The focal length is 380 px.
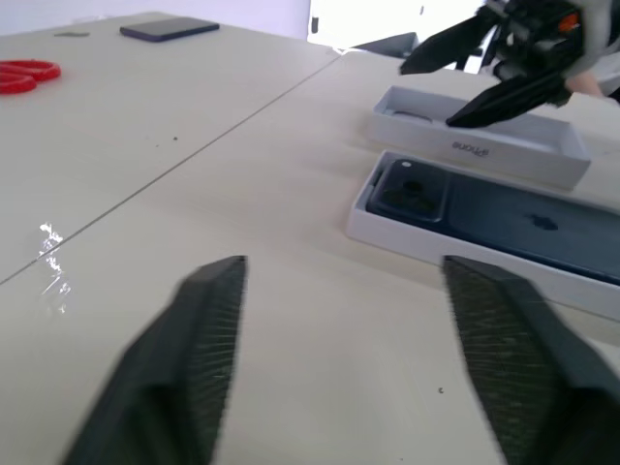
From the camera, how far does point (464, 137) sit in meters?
0.306

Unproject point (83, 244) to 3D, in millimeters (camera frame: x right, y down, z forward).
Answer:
(-121, 5, 200)

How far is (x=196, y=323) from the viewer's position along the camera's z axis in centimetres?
6.8

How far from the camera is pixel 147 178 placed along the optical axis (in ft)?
0.832

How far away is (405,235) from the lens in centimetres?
21.1

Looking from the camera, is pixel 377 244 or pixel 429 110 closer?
pixel 377 244

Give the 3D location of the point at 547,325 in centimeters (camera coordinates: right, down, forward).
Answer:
(4.1, 1.6, 6.6)

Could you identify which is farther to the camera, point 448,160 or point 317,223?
point 448,160

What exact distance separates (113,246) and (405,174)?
0.583 feet

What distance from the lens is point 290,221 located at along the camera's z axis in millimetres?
233

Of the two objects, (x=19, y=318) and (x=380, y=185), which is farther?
(x=380, y=185)

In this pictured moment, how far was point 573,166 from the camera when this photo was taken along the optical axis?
0.293 meters

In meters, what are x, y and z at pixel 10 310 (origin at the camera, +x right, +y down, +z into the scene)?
(-0.131, 0.033, 0.164)

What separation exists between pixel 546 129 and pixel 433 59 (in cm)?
15.9

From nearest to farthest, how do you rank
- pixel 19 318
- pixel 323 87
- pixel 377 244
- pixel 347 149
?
pixel 19 318, pixel 377 244, pixel 347 149, pixel 323 87

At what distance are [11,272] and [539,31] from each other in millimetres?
328

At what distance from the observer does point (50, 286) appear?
177 mm

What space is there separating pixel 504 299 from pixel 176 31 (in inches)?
24.63

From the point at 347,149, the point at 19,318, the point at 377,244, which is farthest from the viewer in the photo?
the point at 347,149

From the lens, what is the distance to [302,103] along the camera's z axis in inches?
15.65

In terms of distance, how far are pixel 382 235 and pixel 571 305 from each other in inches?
4.10

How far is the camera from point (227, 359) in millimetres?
81

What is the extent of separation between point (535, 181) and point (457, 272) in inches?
10.46
